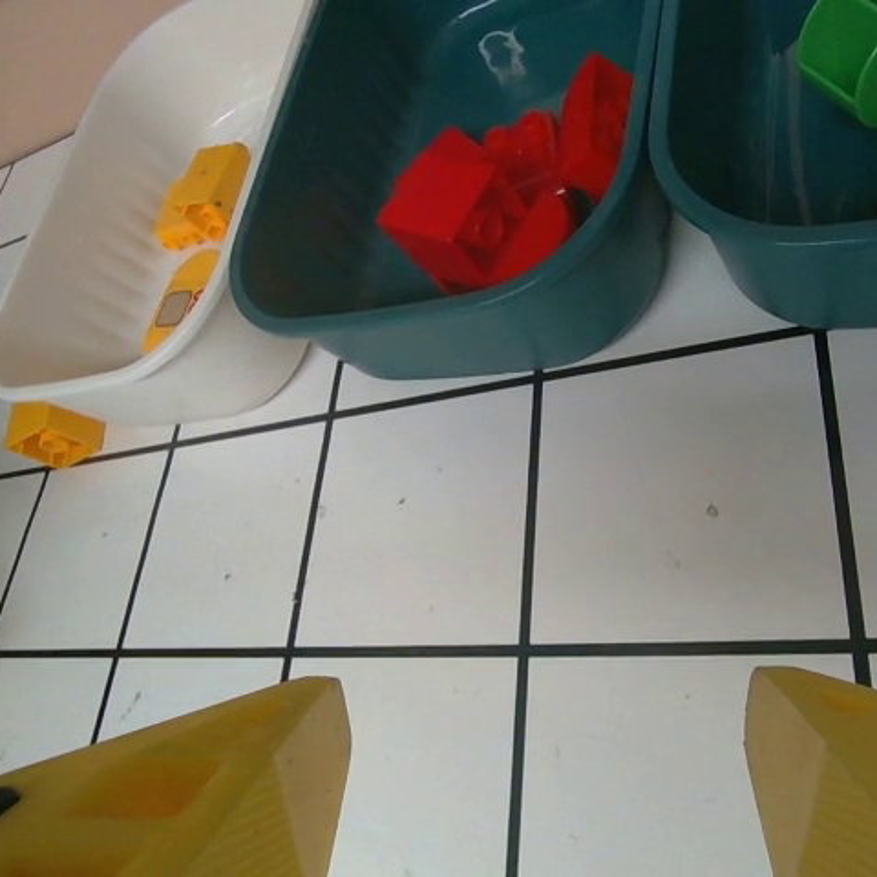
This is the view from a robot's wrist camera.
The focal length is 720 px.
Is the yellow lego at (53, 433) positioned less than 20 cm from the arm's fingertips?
No
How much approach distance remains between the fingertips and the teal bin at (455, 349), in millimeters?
About 168 mm
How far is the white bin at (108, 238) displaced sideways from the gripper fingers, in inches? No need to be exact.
Left: 9 in
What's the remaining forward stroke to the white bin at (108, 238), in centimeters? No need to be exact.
About 34 cm
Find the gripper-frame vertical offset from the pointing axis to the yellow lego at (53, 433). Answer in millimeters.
Down: 85 mm
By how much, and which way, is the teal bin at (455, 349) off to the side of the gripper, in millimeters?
Left: 27 mm
